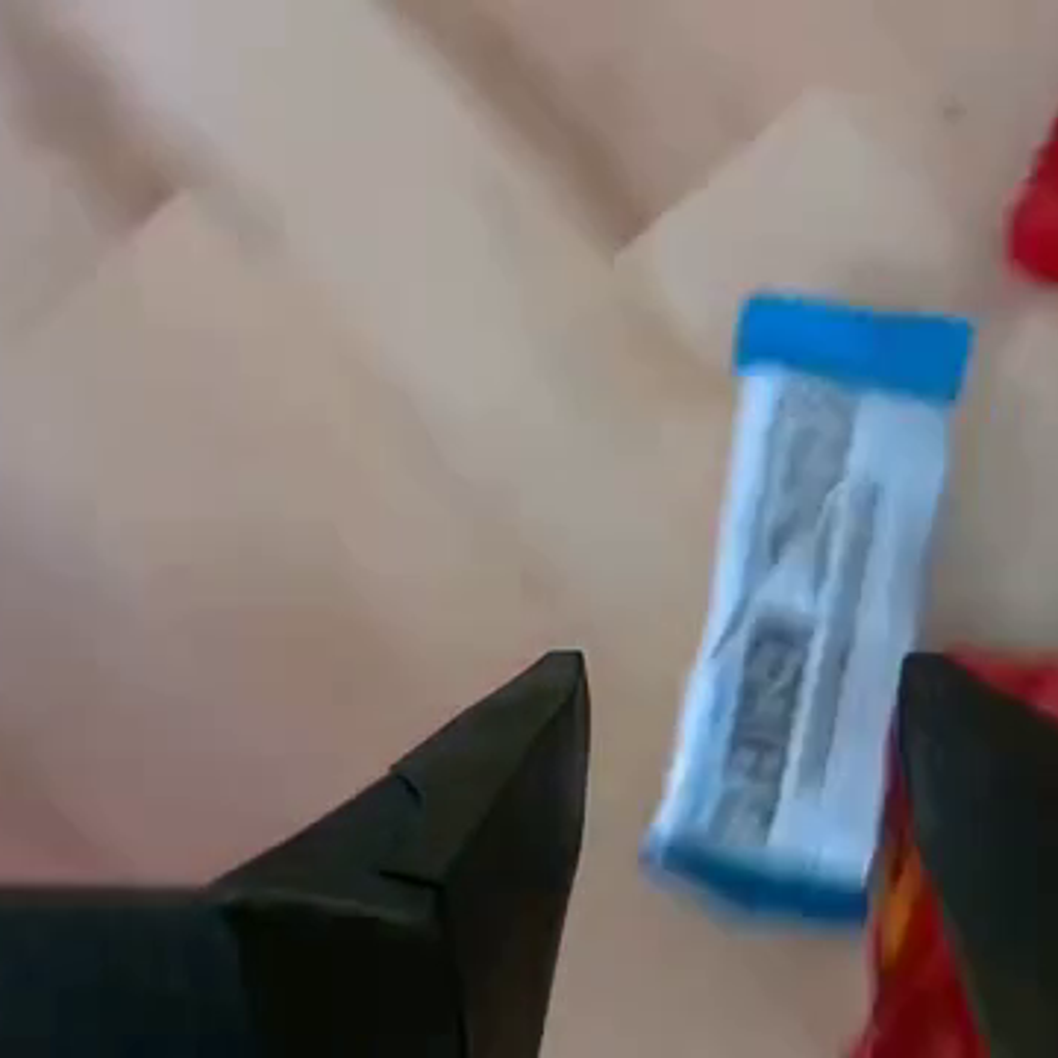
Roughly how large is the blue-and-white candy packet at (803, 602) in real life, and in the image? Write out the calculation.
Actual size ≈ 8.9 cm
Edge pixels: (747, 913), (858, 306)
Size in pixels = √((858 − 747)² + (913 − 306)²) = 617 px
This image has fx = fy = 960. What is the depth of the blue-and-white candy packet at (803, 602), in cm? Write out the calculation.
Distance = focal length × actual size / size in pixels = 960 × 8.9 / 617 = 13.8 cm
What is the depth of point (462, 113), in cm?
15.4
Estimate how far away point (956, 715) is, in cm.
8.9
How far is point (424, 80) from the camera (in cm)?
15.4
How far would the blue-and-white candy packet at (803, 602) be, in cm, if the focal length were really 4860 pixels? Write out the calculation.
Distance = focal length × actual size / size in pixels = 4860 × 8.9 / 617 = 70.1 cm
